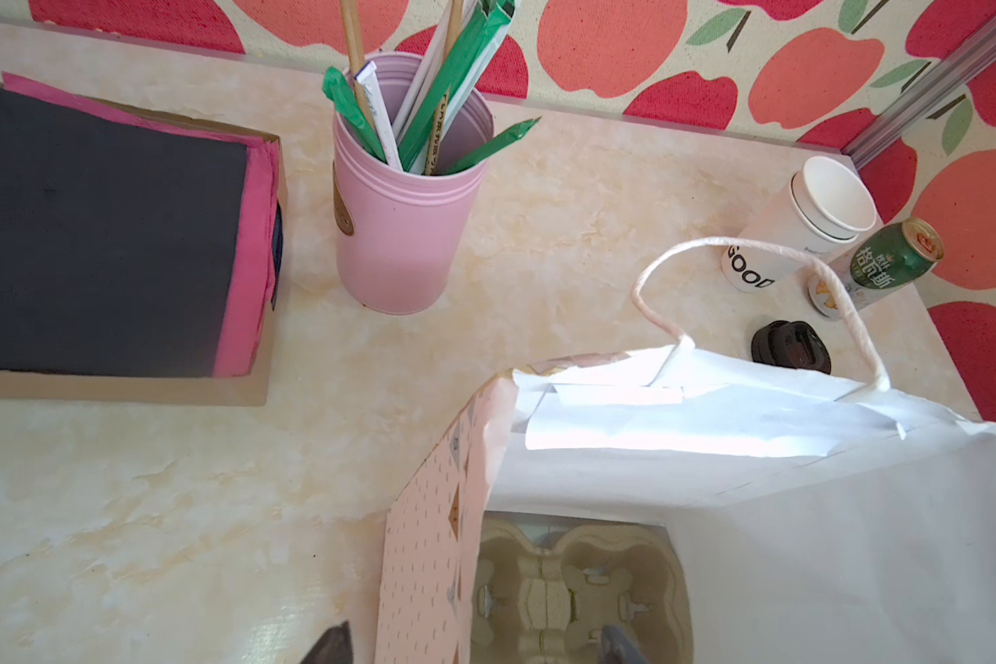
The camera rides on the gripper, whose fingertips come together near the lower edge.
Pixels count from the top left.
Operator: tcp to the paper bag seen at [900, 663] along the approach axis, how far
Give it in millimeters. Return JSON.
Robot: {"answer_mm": 69}
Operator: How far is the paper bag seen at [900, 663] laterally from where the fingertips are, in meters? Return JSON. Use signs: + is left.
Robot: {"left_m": -0.200}
